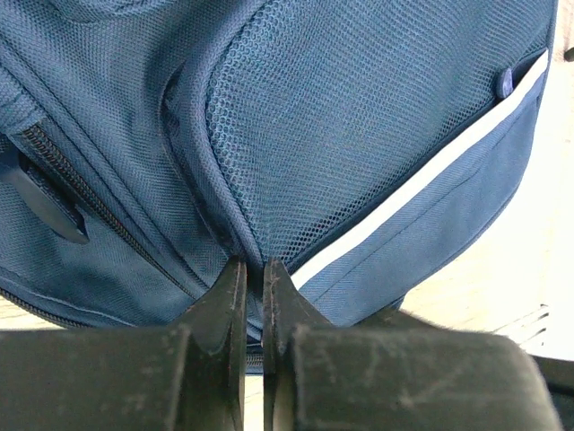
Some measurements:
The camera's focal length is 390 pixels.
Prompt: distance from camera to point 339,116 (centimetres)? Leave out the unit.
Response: 14.8

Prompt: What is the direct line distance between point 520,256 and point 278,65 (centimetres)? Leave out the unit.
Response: 63.1

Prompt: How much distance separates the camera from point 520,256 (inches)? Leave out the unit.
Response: 24.6

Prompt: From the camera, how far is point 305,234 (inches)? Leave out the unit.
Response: 6.0

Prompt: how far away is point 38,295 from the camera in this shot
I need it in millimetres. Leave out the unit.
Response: 145

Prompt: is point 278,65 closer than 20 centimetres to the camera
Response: yes

